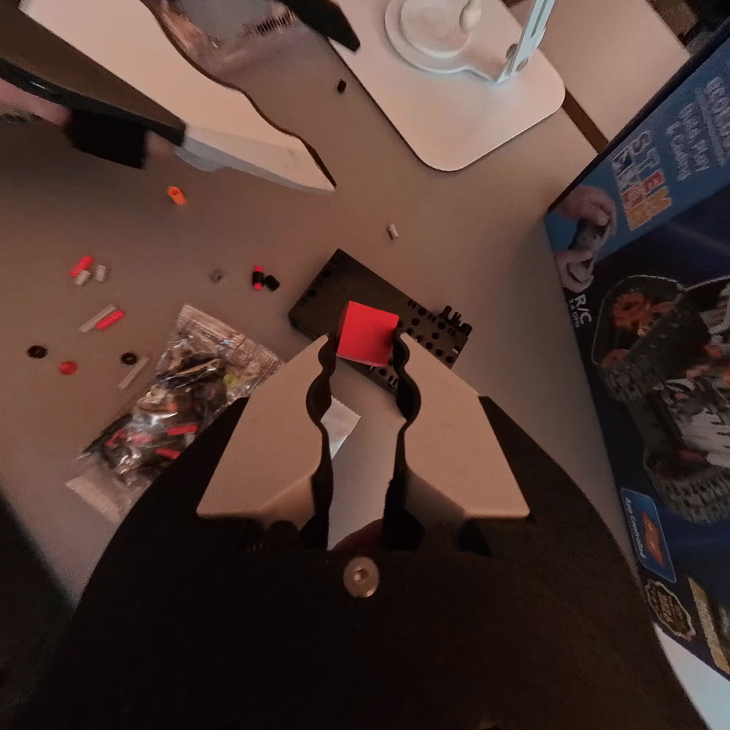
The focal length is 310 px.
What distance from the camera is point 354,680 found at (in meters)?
0.04

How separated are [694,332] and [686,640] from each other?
19.3 centimetres

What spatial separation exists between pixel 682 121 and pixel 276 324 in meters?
0.24

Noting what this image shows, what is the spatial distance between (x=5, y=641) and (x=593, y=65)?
591 millimetres

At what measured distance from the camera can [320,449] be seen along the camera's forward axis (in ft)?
0.25

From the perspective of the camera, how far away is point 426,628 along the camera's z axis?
0.04 m

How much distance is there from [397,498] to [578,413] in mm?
154

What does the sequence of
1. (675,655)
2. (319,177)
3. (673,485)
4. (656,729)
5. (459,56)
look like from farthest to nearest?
(459,56)
(675,655)
(673,485)
(319,177)
(656,729)

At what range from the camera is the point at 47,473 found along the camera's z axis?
0.18 m

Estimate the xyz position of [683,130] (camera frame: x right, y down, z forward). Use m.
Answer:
(0.158, -0.117, 0.152)

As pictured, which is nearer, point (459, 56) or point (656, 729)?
point (656, 729)

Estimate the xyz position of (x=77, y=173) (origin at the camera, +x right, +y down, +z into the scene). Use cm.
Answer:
(-19.3, -12.8, 20.5)

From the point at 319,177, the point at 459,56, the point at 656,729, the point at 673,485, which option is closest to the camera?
the point at 656,729

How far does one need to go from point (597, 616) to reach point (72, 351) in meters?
0.26

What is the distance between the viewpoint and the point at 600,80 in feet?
0.95

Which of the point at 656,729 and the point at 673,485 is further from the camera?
the point at 673,485

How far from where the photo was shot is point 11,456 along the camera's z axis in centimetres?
17.5

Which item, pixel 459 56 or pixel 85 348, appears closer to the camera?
pixel 85 348

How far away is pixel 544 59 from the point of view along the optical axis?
0.28 m

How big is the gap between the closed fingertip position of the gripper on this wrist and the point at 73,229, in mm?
209

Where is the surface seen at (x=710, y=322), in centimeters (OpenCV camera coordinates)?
(17.2, -2.1, 15.2)

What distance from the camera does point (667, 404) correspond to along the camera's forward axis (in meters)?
0.18

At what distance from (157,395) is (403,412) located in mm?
152

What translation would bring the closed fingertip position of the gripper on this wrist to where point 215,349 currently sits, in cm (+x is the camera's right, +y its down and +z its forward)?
(-9.6, 0.5, 4.4)

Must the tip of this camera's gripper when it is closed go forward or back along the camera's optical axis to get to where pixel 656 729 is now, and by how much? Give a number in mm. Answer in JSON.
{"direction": "back", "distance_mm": 116}

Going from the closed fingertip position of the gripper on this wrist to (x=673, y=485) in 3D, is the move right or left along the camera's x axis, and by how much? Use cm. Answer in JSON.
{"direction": "right", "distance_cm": 18.4}

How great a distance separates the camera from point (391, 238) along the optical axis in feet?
0.77
